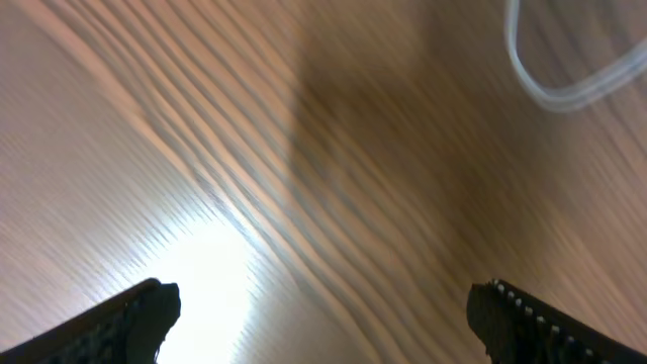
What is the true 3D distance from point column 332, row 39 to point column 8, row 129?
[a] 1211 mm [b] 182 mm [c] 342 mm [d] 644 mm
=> b
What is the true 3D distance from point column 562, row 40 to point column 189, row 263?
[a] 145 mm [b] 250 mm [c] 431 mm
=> b
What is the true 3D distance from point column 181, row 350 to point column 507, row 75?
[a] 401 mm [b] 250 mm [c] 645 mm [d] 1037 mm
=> b
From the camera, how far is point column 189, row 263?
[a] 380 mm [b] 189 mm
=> b
